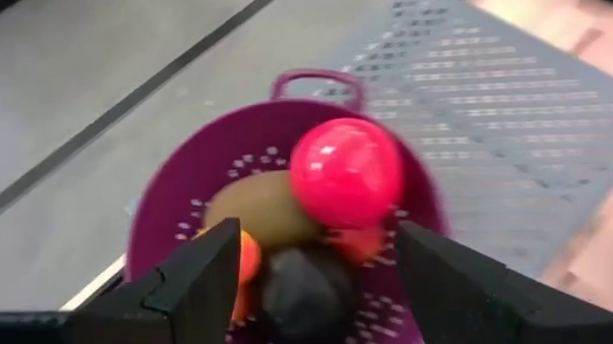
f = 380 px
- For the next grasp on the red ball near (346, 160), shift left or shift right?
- right
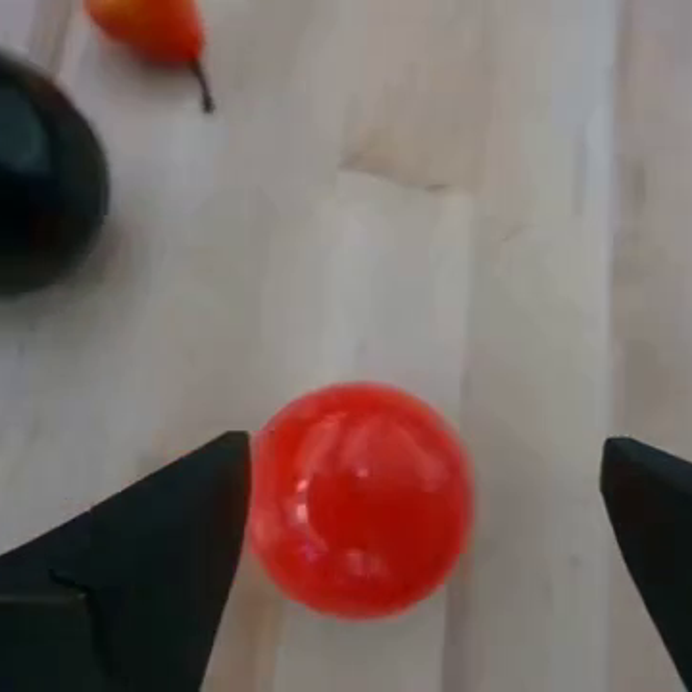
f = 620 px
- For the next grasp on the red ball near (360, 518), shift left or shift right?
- left
